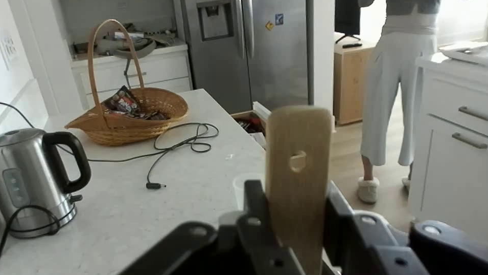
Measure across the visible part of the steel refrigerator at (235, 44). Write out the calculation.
Real span ≈ 90.4 cm
Edges: (188, 45), (307, 44)
Apparent span = √((307 - 188)² + (45 - 44)²) = 119 px
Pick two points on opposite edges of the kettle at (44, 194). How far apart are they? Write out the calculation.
Real span ≈ 20.6 cm
Edges: (32, 128), (52, 233)
Apparent span = √((52 - 32)² + (233 - 128)²) = 107 px
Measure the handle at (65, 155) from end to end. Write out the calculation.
Real span ≈ 12.3 cm
Edges: (56, 132), (79, 189)
Apparent span = √((79 - 56)² + (189 - 132)²) = 61 px
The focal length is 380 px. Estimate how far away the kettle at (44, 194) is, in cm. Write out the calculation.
Depth = focal length × real span / apparent span = 380 × 20.6 / 107 = 73.2 cm
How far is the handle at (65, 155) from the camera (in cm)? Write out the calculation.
Depth = focal length × real span / apparent span = 380 × 12.3 / 61 = 76.6 cm
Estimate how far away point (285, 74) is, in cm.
289.2
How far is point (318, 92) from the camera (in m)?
3.022
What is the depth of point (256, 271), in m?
0.095
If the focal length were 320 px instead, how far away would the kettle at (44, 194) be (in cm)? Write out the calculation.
Depth = focal length × real span / apparent span = 320 × 20.6 / 107 = 61.6 cm
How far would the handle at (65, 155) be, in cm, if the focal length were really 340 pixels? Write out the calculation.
Depth = focal length × real span / apparent span = 340 × 12.3 / 61 = 68.6 cm
